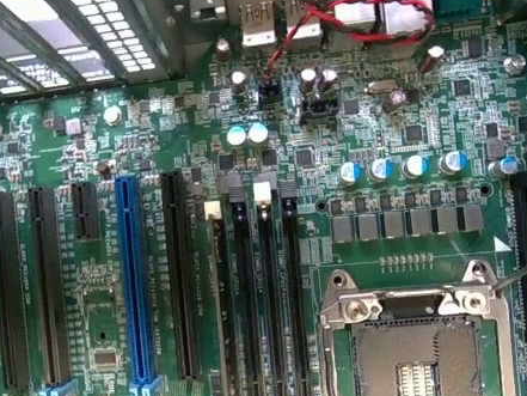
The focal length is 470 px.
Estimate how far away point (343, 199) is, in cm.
20.2
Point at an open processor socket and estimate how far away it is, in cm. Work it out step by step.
Location: (415, 383)
Edges: (330, 387), (514, 374)
Span in the image = √((514 - 330)² + (387 - 374)²) = 184 px
Physical span ≈ 7.5 cm
Distance = focal length · physical span / span in the image = 470 · 7.5 / 184 = 19.2 cm
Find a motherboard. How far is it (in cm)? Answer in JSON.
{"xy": [104, 348], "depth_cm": 21.6}
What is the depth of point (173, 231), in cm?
20.3
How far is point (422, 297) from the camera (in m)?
0.197
